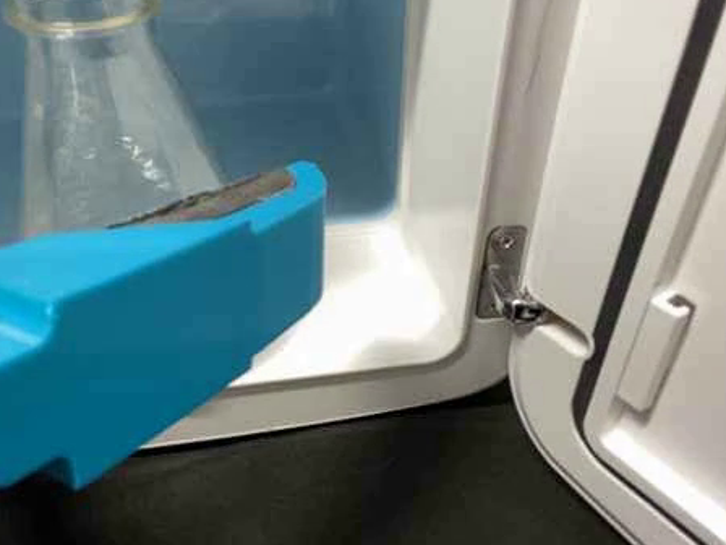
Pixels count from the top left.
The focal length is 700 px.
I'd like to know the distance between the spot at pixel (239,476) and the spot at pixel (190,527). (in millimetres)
That's roughly 23 millimetres.
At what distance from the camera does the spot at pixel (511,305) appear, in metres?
0.21 metres, roughly.
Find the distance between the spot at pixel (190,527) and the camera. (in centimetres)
It's 22 centimetres away.
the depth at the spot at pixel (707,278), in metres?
Approximately 0.16 metres.
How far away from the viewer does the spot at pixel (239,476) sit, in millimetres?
It's about 231 millimetres away.
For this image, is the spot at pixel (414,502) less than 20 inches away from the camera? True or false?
True.
